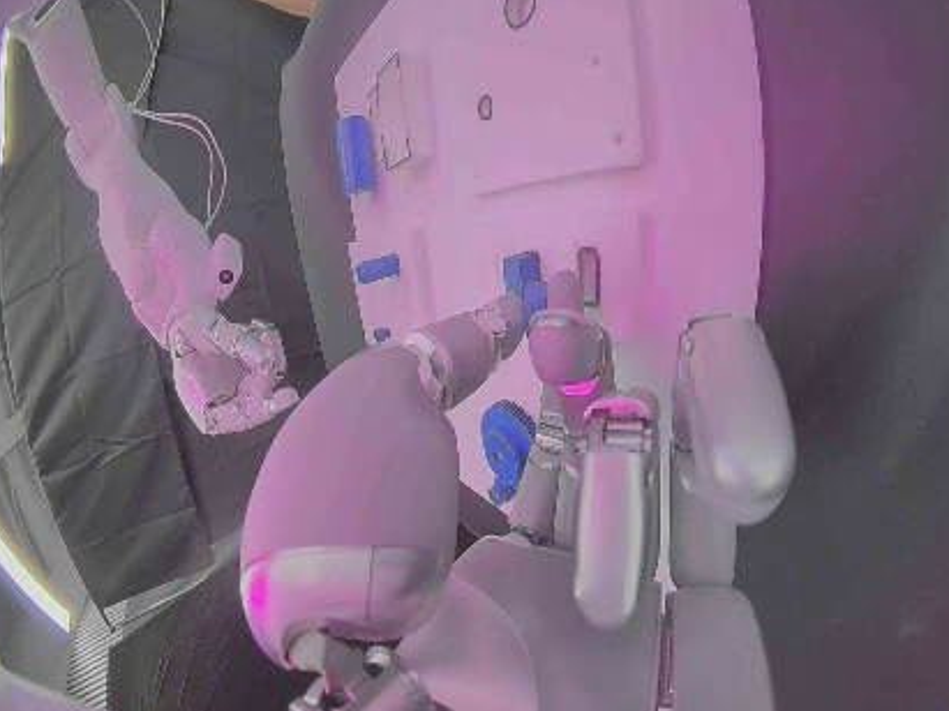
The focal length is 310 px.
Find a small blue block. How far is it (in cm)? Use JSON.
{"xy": [354, 135], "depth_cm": 25.0}
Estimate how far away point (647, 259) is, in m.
0.13
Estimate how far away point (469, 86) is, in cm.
17.0
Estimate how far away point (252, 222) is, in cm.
87.6
